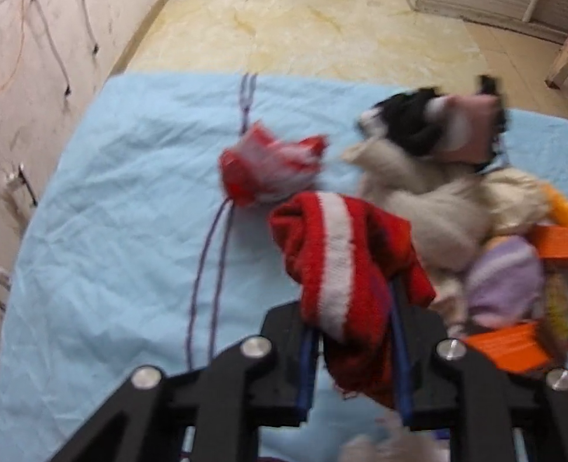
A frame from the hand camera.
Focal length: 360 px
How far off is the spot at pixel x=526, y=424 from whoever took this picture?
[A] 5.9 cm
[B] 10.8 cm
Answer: [A]
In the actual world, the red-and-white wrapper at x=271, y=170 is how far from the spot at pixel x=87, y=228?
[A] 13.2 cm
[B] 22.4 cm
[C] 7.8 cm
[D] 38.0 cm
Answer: [A]
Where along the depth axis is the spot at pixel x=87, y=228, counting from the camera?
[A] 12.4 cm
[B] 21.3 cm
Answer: [B]
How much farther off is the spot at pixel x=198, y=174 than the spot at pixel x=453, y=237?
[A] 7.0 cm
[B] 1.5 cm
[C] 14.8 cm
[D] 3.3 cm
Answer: [A]
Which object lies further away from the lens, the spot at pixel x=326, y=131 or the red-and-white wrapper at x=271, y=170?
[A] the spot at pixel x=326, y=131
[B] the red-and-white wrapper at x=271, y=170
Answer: [A]
